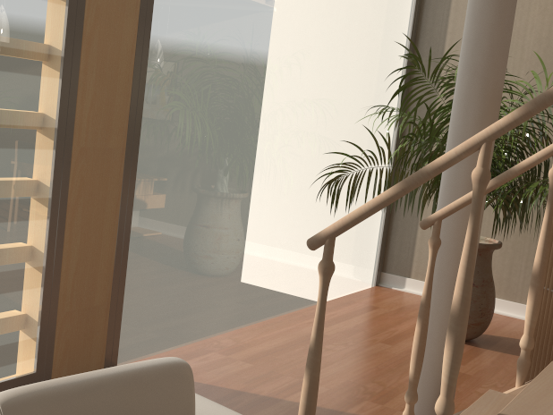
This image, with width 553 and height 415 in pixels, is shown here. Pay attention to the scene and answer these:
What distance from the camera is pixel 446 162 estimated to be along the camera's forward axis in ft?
6.97

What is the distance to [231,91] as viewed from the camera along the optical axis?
4.73 m

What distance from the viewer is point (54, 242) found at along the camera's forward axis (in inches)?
146

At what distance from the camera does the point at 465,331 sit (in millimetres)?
2133

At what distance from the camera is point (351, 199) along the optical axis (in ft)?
18.8

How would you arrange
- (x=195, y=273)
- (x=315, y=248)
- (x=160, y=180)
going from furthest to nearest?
(x=195, y=273) → (x=160, y=180) → (x=315, y=248)

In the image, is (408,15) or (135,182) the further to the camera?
(408,15)

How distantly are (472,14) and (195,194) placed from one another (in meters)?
1.98

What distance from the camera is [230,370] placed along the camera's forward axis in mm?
4397

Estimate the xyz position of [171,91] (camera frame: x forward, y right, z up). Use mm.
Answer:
(4267, -561, 619)

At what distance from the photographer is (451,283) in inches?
132

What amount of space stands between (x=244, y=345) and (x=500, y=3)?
2617 millimetres

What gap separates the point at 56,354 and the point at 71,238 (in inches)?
22.4

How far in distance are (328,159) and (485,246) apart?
4.37 feet

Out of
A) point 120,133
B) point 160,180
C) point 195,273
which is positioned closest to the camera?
point 120,133

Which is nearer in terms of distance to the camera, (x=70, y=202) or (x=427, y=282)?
(x=427, y=282)

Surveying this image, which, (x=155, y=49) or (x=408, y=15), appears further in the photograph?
(x=408, y=15)

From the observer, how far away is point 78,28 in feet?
11.9

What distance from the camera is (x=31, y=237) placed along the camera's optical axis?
11.8 ft

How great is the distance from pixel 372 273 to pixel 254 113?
256cm

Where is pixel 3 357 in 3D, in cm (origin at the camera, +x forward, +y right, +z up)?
(358, -122, -67)

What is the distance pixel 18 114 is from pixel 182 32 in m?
1.16

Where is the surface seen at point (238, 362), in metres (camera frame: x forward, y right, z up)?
(4.55, -0.22, -0.89)
